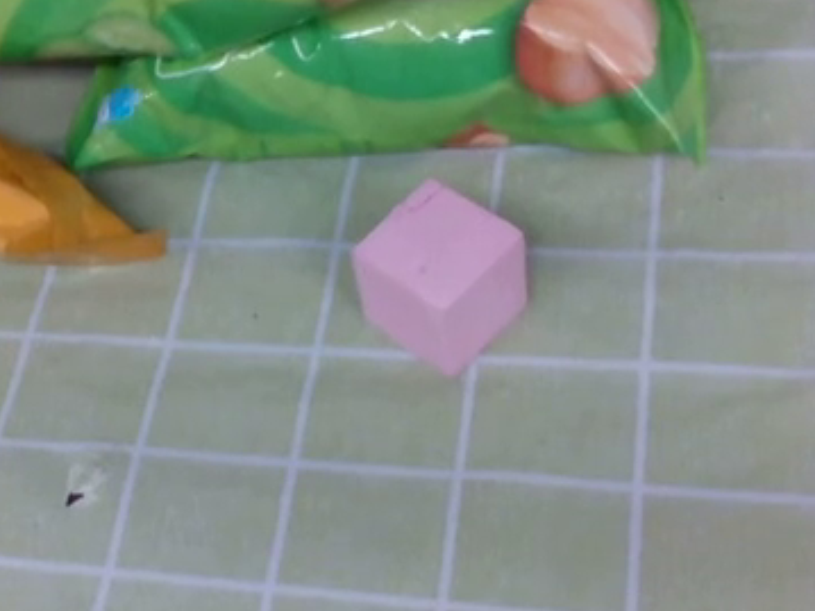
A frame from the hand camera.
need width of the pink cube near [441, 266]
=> 4.7 centimeters
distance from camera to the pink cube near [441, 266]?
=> 38.2 centimeters
